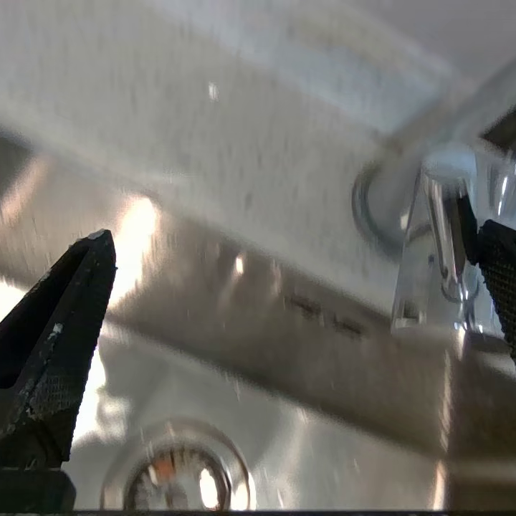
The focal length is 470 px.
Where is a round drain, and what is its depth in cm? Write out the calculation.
Pixel: (179, 471)
Edge pixels: (112, 465), (244, 465)
Apparent size = 244 - 112 = 132 px
Real size ≈ 10.5 cm
Distance from the camera = focal length × real size / apparent size = 470 × 10.5 / 132 = 37.4 cm
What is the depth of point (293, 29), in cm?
22.2
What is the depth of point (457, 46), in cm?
21.6
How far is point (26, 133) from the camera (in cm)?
18.8
